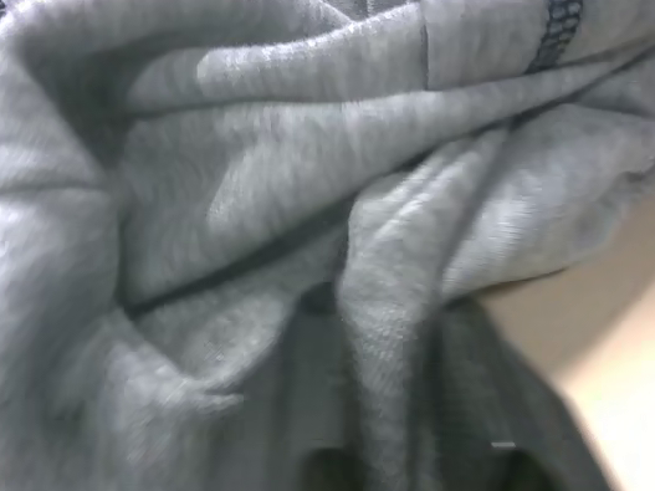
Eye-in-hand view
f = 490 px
What's the z-distance of pixel <255, 280> from the camera?
I'd say 90 mm.
depth from camera for pixel <394, 413>
About 74 mm.
What's the distance between pixel <394, 413> and pixel <541, 60>?
Approximately 68 mm.
Estimate depth: pixel <20, 154>.
I'd say 67 mm.
